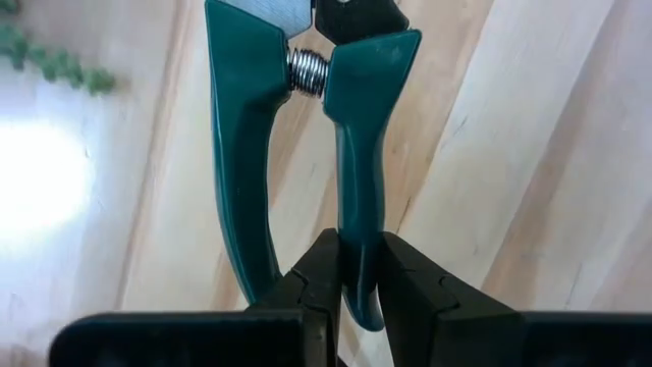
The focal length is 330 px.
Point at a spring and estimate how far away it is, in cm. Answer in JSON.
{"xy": [307, 62], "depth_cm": 8.5}
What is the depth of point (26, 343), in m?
0.22
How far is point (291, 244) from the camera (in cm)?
18.4
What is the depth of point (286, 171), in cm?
18.0
